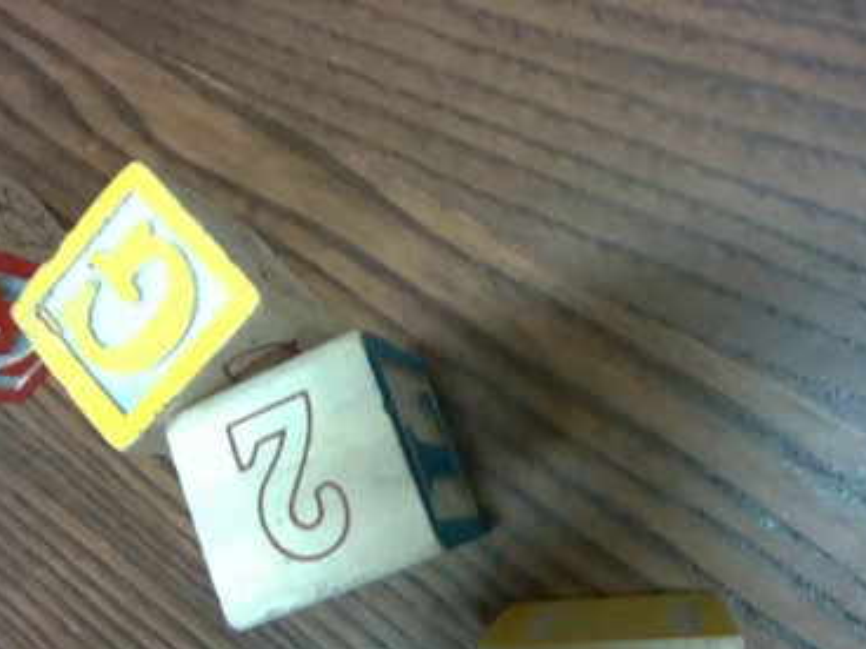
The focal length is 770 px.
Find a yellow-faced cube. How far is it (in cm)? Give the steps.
Pixel: (154, 313)
Edges: (78, 224), (224, 383)
Size in the image = √((224 − 78)² + (383 − 224)²) = 216 px
Physical size ≈ 3.1 cm
Distance = focal length × physical size ÷ size in the image = 770 × 3.1 ÷ 216 = 11.1 cm
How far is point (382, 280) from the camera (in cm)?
12.6
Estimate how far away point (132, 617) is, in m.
0.135
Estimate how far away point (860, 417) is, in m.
0.106
